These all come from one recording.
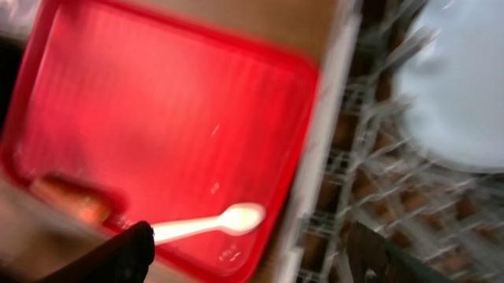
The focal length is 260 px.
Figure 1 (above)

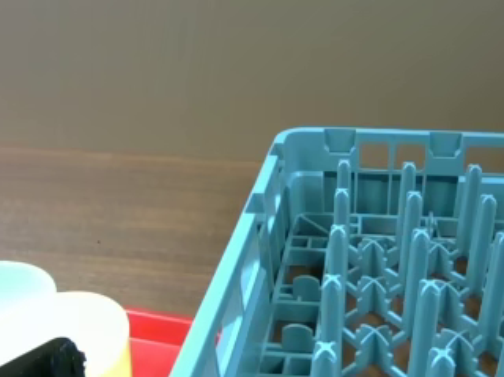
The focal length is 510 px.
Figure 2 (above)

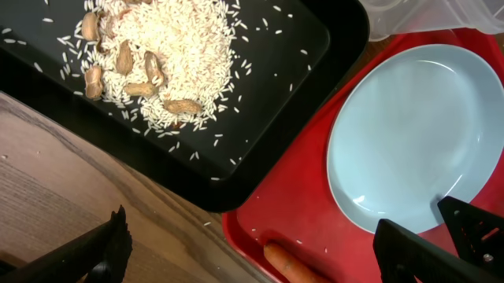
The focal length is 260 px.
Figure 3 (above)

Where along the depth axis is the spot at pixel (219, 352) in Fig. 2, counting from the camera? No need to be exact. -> 25 cm
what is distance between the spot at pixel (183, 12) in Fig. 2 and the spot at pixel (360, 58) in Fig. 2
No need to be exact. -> 21 cm
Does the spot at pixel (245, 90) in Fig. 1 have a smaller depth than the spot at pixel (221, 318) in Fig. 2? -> No
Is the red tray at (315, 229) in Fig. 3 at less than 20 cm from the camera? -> No
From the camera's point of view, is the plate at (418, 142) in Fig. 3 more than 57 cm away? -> No
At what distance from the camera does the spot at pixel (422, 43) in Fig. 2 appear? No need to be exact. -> 54 cm
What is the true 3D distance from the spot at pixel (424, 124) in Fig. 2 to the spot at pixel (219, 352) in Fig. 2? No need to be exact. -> 43 cm
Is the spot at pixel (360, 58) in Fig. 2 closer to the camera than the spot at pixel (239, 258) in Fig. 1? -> No
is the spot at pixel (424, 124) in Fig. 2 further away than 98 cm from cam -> No
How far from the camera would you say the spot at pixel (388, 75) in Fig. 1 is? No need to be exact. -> 28 cm
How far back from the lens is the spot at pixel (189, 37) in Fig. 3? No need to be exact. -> 20 cm
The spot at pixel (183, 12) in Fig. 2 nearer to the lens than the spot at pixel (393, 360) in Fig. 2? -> No
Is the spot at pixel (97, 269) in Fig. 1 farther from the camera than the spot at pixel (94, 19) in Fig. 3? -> No
